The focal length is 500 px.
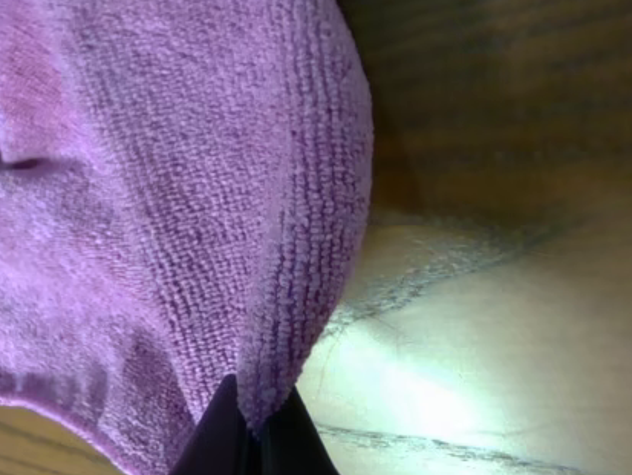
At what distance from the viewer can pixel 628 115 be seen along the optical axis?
0.111 metres

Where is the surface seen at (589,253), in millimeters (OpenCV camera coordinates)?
(61, 4, 119)

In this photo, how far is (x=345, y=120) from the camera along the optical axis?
10.8 cm

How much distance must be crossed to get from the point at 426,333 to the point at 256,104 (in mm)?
76

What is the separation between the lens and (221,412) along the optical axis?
0.074 meters

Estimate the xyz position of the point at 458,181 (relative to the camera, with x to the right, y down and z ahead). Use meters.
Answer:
(0.034, -0.014, 0.125)

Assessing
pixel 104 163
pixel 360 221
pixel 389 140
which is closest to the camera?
pixel 360 221

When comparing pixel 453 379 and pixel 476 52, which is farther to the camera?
pixel 453 379

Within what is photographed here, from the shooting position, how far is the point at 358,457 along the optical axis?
15.3cm

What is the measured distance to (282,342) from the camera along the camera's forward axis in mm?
90

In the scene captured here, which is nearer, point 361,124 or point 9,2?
point 361,124

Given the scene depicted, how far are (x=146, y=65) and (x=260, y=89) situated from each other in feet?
0.125

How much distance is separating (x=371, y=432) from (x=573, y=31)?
0.114 m

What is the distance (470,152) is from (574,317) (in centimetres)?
4.5

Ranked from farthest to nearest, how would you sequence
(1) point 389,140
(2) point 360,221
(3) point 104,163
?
1. (3) point 104,163
2. (1) point 389,140
3. (2) point 360,221

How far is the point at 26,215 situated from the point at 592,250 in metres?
0.163

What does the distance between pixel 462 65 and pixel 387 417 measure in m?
0.096

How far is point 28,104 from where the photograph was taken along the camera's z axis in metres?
0.156

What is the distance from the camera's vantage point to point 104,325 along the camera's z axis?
0.162 metres

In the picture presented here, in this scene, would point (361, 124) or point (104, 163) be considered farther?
point (104, 163)

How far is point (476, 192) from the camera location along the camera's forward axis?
12.4cm

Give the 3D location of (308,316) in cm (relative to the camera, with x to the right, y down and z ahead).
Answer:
(-0.2, 1.5, 9.4)

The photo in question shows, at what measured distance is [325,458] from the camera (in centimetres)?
6.4
